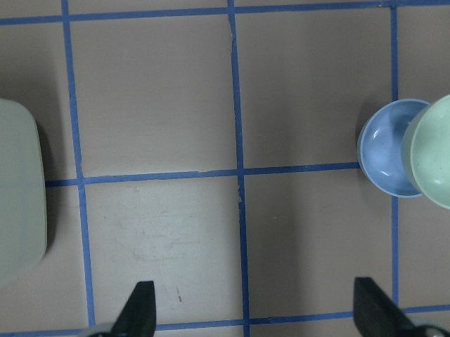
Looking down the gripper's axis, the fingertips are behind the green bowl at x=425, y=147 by 31.9 centimetres.
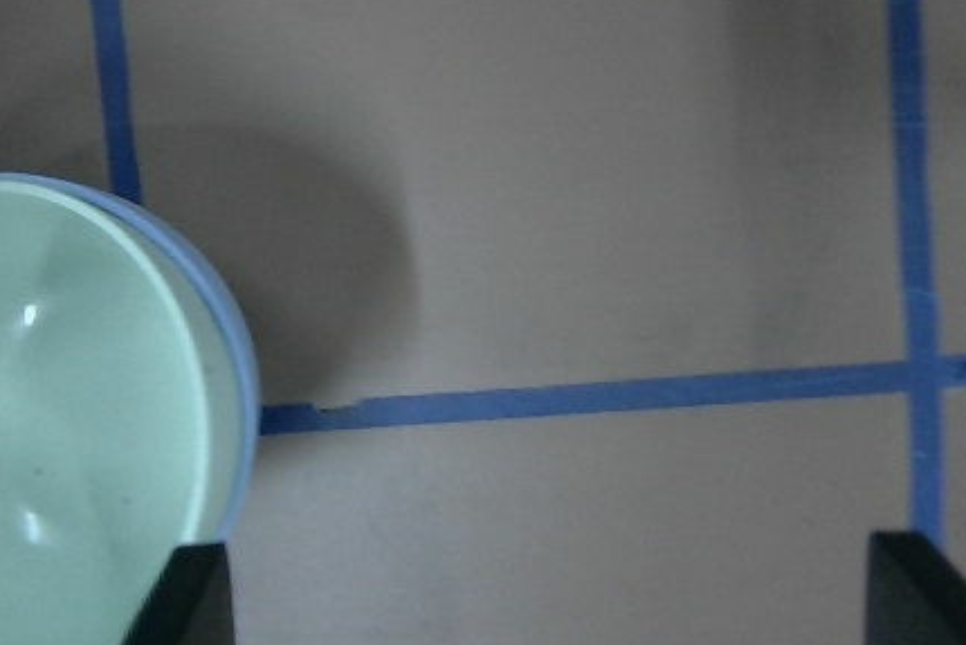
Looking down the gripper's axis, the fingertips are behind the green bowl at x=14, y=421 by 17.2 centimetres.
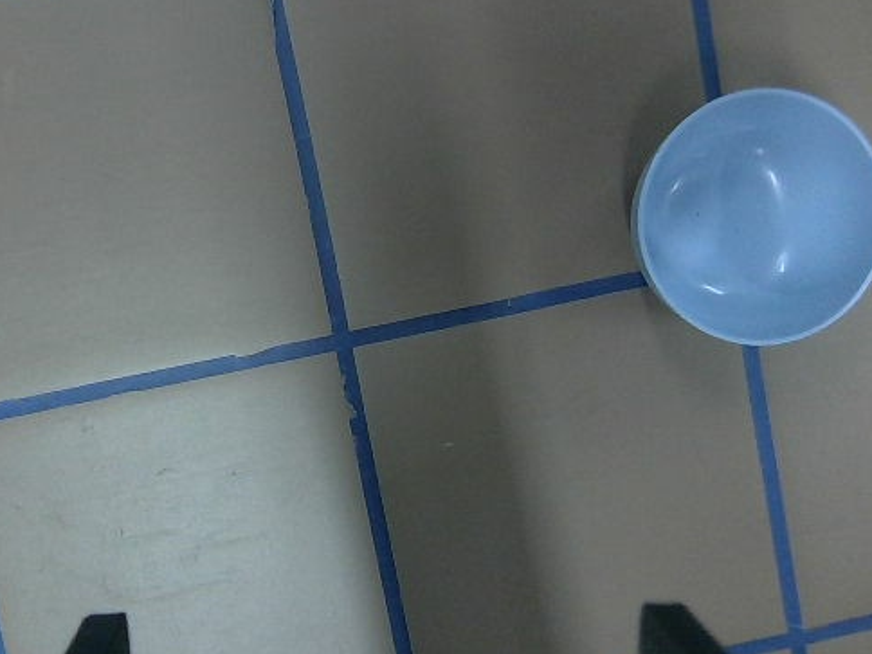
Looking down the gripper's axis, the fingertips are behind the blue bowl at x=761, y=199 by 34.0 centimetres.
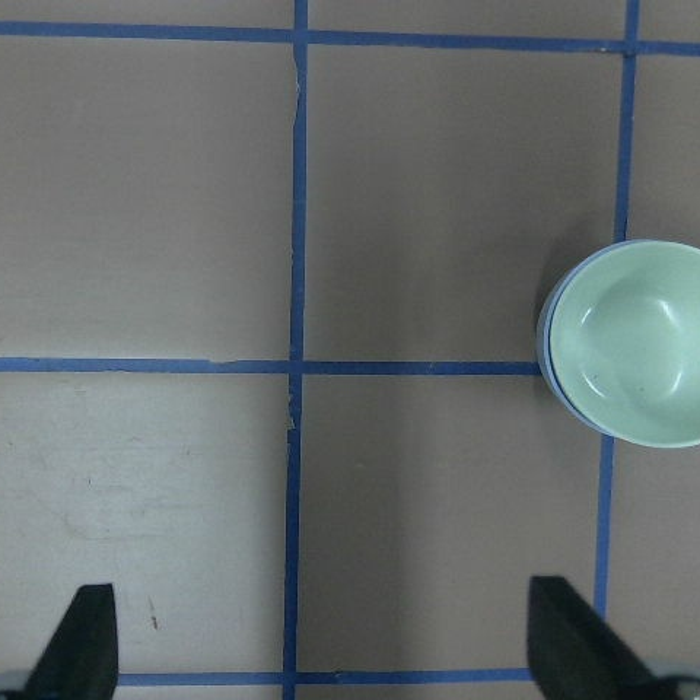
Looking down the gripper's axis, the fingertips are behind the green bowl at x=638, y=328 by 34.7 centimetres.
